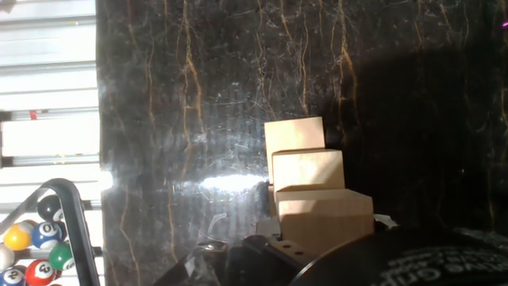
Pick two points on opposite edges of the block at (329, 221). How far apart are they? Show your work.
Real size ~ 4.4 cm
Edge pixels: (280, 223), (373, 220)
Size in pixels = sqrt((373 - 280)**2 + (223 - 220)**2) = 93 px
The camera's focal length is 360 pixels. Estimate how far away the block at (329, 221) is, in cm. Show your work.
Distance = focal length * real size / size in pixels = 360 * 4.4 / 93 = 17.0 cm
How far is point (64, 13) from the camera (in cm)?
35.4
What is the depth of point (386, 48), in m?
0.337
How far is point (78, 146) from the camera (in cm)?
34.9
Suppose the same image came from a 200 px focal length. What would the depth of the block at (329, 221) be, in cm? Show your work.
Distance = focal length * real size / size in pixels = 200 * 4.4 / 93 = 9.5 cm
